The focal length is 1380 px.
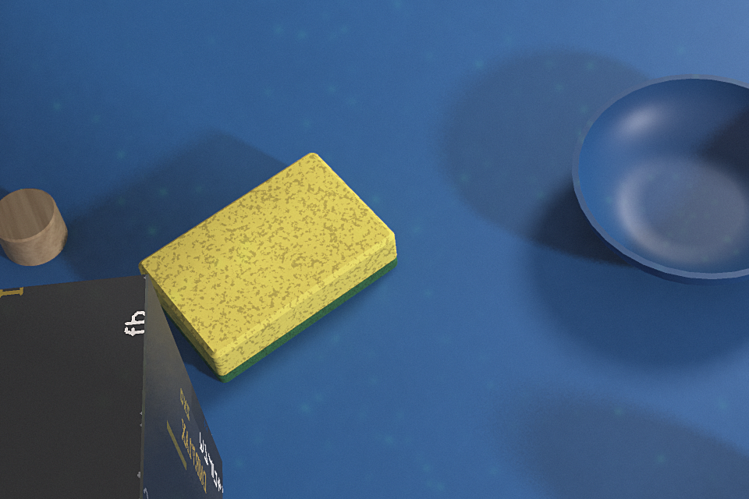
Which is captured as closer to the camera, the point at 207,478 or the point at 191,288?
the point at 207,478

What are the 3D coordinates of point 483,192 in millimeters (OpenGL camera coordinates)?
(53, 28, -678)

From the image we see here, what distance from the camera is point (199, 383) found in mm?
631

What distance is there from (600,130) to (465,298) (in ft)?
0.35

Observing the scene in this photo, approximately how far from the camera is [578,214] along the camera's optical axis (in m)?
0.67

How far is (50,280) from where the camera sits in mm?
669

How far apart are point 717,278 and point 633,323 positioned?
0.05 meters

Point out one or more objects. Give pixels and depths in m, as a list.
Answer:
- cylinder (31,227): 0.659 m

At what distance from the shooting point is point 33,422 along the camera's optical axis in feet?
1.48

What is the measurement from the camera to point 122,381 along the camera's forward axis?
456mm

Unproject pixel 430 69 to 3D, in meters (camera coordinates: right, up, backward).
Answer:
(0.029, 0.094, -0.724)

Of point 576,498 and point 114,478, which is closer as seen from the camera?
point 114,478

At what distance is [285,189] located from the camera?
2.151 feet

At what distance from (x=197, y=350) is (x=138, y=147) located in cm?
13.1

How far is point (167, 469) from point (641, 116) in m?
0.32

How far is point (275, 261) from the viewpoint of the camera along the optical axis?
63.3 centimetres

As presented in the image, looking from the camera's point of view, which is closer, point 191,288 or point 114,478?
point 114,478

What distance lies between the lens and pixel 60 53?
0.75m
